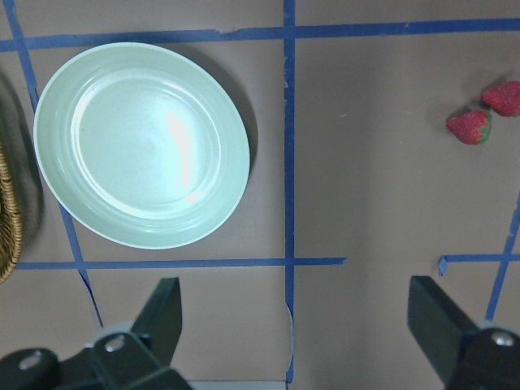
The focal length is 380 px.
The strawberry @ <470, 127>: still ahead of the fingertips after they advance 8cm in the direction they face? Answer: Yes
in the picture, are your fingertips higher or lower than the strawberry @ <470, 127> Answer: Lower
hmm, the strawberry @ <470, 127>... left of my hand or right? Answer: Right
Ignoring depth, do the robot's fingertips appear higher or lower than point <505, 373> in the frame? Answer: Higher
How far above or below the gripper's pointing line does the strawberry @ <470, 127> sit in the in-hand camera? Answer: 5.9cm up
